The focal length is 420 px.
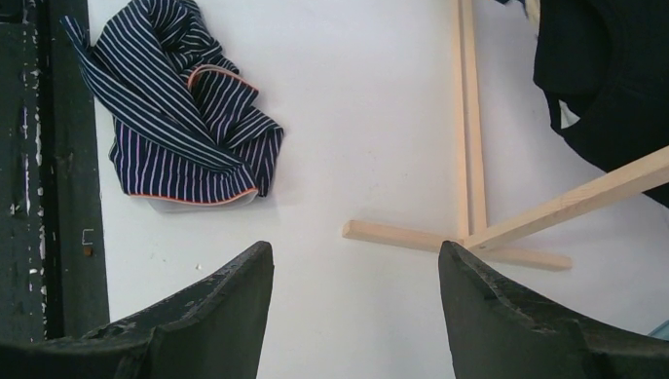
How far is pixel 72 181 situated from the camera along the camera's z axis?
1.211 ft

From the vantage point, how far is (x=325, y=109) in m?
0.465

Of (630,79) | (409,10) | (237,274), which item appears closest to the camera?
(237,274)

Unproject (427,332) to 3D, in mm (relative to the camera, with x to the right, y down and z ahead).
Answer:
(92, 142, 406)

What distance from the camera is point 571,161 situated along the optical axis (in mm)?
555

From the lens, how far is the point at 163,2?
1.292ft

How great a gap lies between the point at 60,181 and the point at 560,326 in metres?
0.400

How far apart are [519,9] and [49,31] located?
2.024 ft

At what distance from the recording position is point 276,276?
0.385m

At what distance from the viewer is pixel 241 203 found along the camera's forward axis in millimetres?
394

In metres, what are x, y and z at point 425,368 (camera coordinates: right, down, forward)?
(0.087, 0.172, 0.393)

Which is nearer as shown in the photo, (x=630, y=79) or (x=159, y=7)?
(x=630, y=79)

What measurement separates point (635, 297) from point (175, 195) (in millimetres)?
551

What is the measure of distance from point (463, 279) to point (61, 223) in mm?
355

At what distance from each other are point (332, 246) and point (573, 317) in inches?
13.21

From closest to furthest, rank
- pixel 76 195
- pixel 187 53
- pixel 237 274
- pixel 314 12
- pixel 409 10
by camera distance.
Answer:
pixel 237 274 → pixel 76 195 → pixel 187 53 → pixel 314 12 → pixel 409 10

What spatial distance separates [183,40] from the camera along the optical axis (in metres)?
0.415

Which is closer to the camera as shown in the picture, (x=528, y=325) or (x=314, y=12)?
(x=528, y=325)

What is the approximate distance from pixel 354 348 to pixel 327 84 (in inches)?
11.12

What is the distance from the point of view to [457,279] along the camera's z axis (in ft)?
0.391

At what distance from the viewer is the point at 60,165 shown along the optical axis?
37.1cm

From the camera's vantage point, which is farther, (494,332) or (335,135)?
(335,135)

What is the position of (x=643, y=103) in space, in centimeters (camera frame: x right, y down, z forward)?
(18.7, -5.2, 24.3)
